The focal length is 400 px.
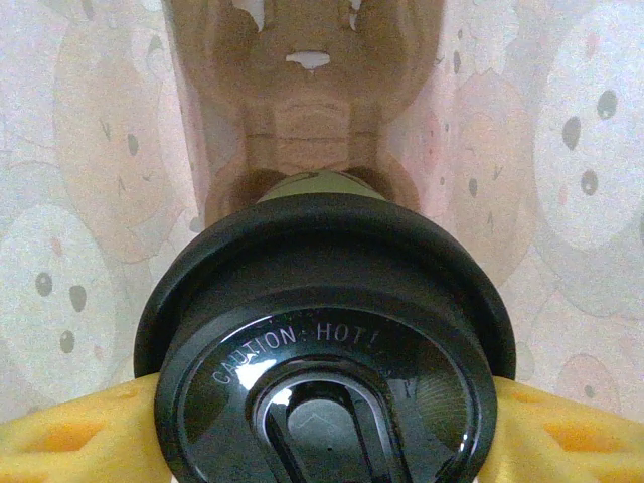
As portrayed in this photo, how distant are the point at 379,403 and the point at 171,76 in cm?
13.8

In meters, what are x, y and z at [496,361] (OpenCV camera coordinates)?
(0.040, 0.027, 0.091)

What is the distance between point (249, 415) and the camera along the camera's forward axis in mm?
76

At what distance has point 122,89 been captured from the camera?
0.12 metres

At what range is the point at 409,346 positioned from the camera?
0.235ft

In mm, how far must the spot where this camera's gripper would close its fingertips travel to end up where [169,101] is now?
122

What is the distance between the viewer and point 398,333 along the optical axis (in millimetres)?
71

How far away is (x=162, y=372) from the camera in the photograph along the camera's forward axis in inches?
2.88

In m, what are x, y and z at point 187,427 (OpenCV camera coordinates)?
(-0.026, 0.036, 0.077)

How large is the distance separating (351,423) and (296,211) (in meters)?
0.04

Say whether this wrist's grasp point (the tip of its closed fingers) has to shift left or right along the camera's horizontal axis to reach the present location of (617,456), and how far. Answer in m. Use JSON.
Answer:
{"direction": "right", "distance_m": 0.044}

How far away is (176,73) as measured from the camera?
153 millimetres

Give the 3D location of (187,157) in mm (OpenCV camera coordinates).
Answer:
(-58, -38, 170)

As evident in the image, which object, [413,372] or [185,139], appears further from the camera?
[185,139]

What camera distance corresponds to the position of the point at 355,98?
0.611 ft

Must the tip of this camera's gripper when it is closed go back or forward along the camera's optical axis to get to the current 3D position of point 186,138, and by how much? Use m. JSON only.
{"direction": "forward", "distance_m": 0.073}

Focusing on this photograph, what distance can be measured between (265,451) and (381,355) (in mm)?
31

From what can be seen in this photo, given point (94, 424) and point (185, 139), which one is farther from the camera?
point (185, 139)

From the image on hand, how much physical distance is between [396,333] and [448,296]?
0.02 metres

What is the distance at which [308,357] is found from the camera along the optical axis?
0.07 meters

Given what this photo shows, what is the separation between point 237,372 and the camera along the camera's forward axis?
0.07m

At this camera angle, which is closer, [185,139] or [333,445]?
[333,445]

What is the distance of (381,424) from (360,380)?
11 millimetres

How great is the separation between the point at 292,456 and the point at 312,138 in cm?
14.6

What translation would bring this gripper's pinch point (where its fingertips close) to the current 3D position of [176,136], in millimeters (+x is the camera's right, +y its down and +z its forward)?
(-59, -80, 66)
